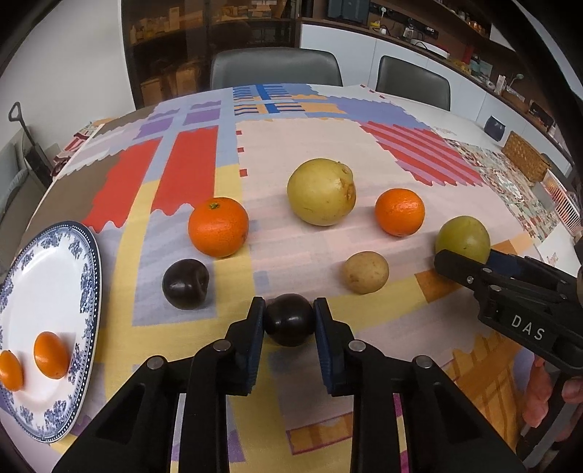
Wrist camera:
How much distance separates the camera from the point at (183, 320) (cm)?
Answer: 12.0 cm.
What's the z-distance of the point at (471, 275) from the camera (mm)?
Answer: 106 mm.
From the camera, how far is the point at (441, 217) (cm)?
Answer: 18.9 cm.
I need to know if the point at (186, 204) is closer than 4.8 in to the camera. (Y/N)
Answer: N.
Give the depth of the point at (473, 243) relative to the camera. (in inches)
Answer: 4.7 in.
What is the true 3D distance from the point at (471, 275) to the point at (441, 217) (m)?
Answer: 0.105 m.
